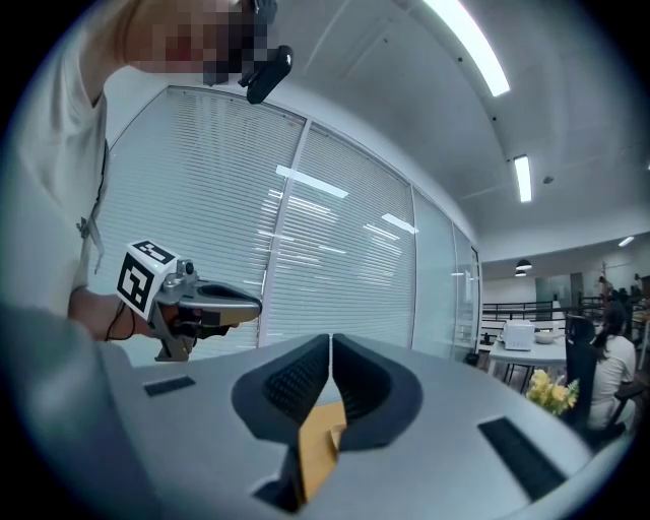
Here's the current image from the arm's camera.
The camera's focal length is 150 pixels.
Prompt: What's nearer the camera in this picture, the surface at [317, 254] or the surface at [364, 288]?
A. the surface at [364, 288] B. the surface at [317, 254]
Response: B.

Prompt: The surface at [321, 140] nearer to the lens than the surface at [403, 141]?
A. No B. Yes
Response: B.

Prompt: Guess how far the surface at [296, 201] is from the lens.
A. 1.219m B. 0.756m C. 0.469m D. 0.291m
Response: B.

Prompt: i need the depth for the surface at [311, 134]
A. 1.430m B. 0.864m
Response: B.

